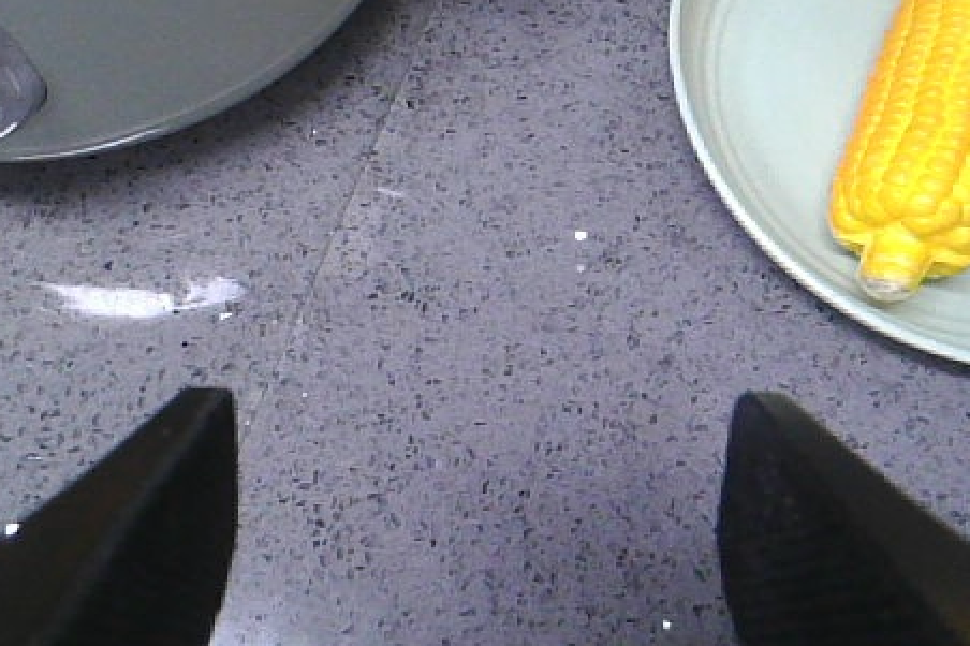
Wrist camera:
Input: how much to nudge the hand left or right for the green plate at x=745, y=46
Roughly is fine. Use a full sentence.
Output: The side offset from the fingertips to the green plate at x=745, y=46 works out to 0.09 m to the right.
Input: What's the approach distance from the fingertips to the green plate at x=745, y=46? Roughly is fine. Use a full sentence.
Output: The along-axis distance from the fingertips to the green plate at x=745, y=46 works out to 0.25 m.
